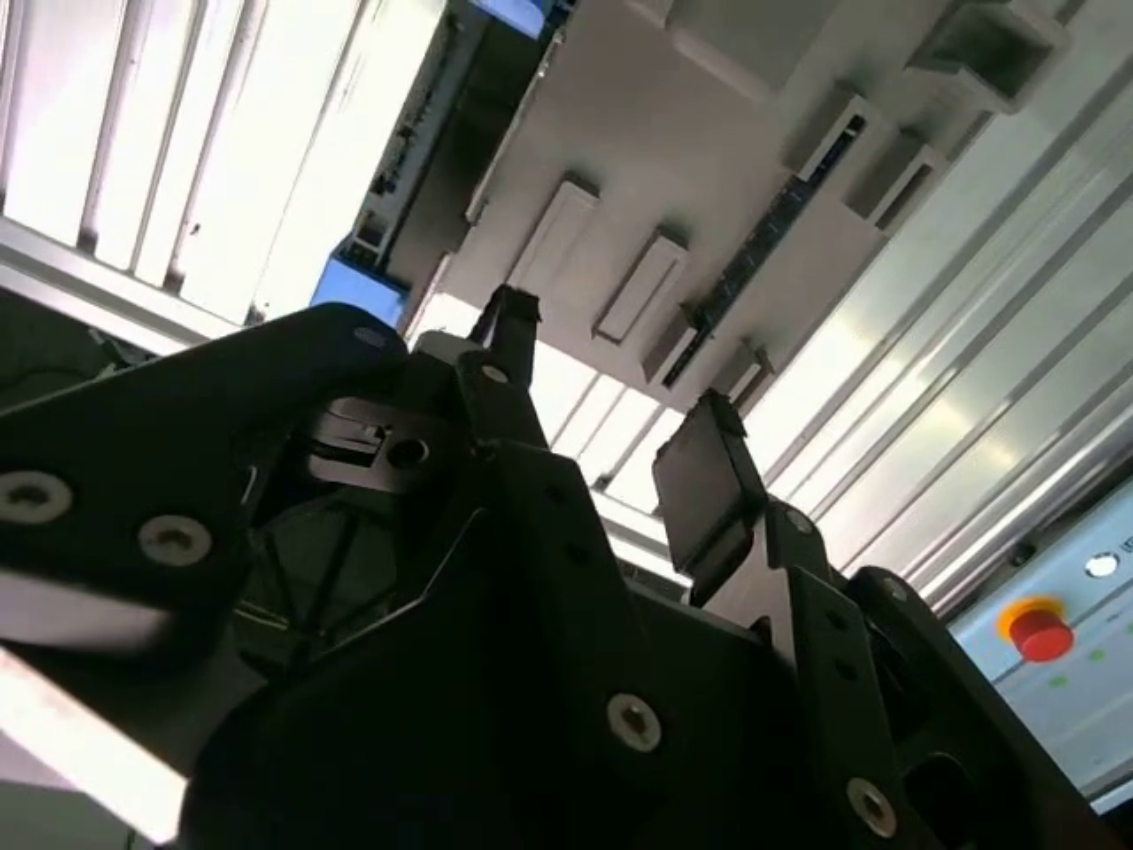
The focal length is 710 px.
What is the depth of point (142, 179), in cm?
30.8
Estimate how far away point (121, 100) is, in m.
0.291
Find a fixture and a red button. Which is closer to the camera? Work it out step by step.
Fixture: pixel (709, 107), depth ≈ 28.5 cm
Red button: pixel (1036, 627), depth ≈ 38.8 cm
Compare the depths: 28.5 < 38.8
Closer to the camera: fixture
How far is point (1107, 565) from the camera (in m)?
0.383
